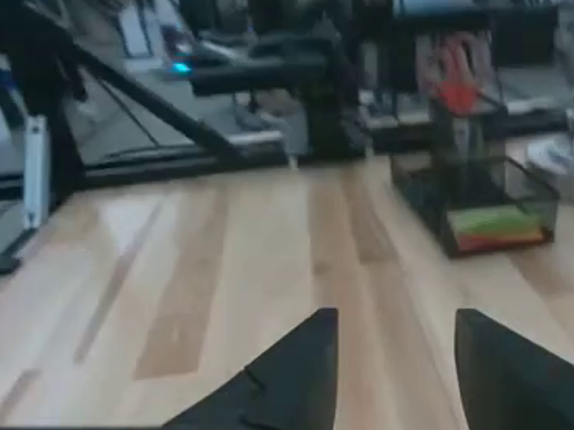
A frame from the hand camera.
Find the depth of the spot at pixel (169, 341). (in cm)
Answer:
roughly 40.3 cm
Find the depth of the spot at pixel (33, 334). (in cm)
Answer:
roughly 44.2 cm
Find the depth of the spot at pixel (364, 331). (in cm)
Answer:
roughly 37.5 cm
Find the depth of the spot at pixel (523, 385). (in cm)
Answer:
roughly 6.7 cm
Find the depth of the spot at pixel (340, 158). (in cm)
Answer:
roughly 71.3 cm
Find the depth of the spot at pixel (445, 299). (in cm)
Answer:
roughly 39.4 cm
